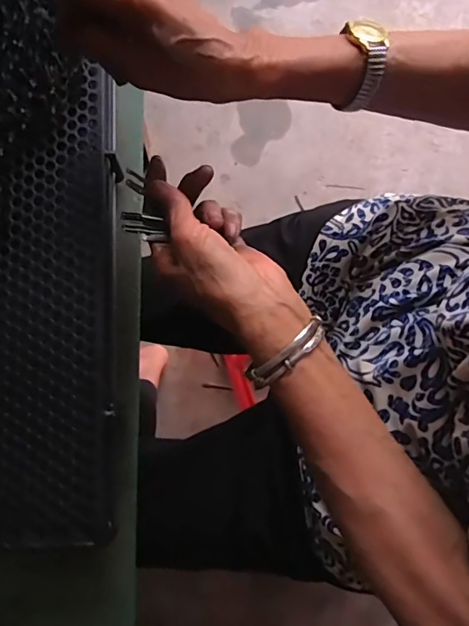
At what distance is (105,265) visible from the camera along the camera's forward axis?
1.200 ft

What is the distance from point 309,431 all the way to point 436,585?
105 mm

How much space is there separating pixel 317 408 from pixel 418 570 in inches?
4.07

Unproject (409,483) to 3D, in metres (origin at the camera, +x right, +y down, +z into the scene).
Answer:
(0.106, 0.102, 0.305)

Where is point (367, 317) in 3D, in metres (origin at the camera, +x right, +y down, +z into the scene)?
(0.109, 0.002, 0.397)

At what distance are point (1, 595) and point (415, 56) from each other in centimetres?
53.9

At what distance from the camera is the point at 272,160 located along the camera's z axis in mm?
1090

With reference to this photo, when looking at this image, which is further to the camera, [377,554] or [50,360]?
[50,360]

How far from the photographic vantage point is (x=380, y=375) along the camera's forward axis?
366 mm

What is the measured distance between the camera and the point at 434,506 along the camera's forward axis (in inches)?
12.19

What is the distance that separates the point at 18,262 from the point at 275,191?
798mm

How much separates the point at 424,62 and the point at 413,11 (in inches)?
37.33

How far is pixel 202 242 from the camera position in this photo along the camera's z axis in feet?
0.981

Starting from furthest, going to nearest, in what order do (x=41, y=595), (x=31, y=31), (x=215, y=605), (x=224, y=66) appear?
(x=215, y=605), (x=41, y=595), (x=31, y=31), (x=224, y=66)

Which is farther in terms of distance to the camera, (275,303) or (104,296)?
(104,296)

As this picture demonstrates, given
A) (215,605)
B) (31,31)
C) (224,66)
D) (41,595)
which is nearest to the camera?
(224,66)

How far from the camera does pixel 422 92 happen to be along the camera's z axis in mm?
346

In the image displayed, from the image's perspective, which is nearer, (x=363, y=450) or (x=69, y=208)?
(x=363, y=450)

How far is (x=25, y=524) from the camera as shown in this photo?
1.143 feet

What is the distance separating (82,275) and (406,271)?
0.267 metres

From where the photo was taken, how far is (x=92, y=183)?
369 millimetres

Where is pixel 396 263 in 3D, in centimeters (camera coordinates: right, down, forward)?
(14.2, -4.6, 41.8)

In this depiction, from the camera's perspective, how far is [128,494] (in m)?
0.409
